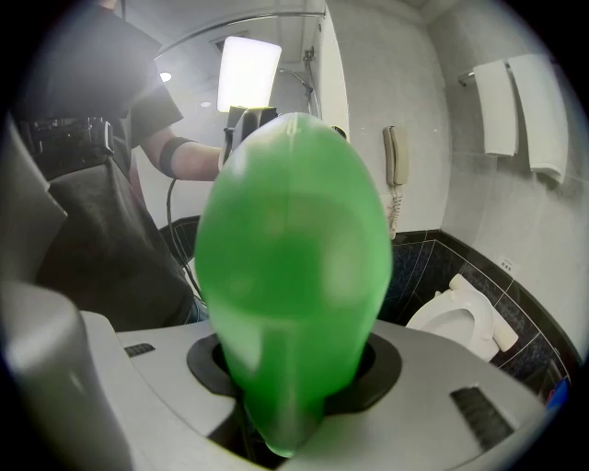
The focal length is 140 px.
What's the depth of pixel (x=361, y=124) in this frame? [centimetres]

The camera is 38.3 centimetres from pixel (x=361, y=124).

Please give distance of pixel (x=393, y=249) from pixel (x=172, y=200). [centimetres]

Straight line: 195.0 centimetres.

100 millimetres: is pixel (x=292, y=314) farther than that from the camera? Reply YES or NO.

NO

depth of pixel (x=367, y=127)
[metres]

0.385 metres from the camera.

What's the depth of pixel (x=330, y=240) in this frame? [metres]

About 0.046 metres.

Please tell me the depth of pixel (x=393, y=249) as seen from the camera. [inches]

About 23.8 inches.

